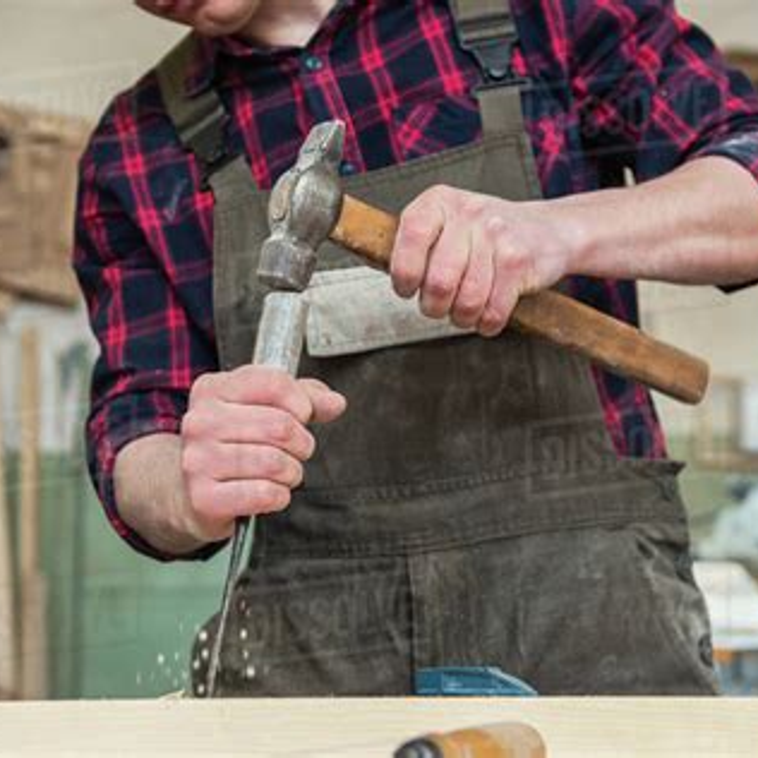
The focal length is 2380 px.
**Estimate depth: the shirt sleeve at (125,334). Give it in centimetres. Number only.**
187.8

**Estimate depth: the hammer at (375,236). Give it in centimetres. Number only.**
164.5

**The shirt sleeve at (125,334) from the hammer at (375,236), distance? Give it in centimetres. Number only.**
30.8

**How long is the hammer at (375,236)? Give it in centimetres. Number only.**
32.6

